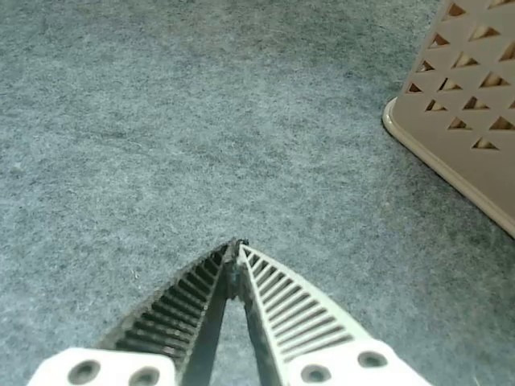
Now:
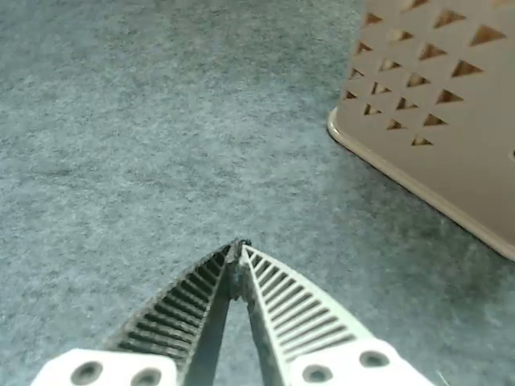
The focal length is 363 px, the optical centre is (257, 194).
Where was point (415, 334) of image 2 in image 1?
[454, 337]
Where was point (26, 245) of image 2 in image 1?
[79, 201]
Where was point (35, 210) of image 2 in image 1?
[89, 168]
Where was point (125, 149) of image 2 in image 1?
[178, 118]
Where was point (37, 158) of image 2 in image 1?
[93, 118]
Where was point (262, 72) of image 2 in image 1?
[320, 55]
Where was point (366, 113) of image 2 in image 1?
[428, 109]
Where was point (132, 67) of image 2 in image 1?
[189, 37]
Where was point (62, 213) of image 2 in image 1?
[114, 174]
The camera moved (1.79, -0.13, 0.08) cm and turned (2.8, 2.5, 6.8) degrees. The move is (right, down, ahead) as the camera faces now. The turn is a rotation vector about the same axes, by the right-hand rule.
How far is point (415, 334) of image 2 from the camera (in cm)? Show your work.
In image 1: (454, 337)
Lens distortion: small
Without the rotation = (454, 337) rotated by (-2.8, -2.5, -6.8) degrees = (454, 331)
Parallax in x = 454 - 415 = 39 px
Pixels from centre = 454 - 257 = 197 px
Depth = (focal length × move right - pixels from centre × move ahead) / parallax = (363 × 1.79 - 197 × 0.08) / 39 = (649.77 - 15.76) / 39 = 634.01 / 39 = 16.3 cm
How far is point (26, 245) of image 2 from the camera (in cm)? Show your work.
In image 1: (79, 201)
Lens distortion: small
Without the rotation = (79, 201) rotated by (-2.8, -2.5, -6.8) degrees = (61, 242)
Parallax in x = 61 - 26 = 35 px
Pixels from centre = 61 - 257 = -196 px
Depth = (focal length × move right - pixels from centre × move ahead) / parallax = (363 × 1.79 - (-196) × 0.08) / 35 = (649.77 - (-15.68)) / 35 = 665.45 / 35 = 19.0 cm
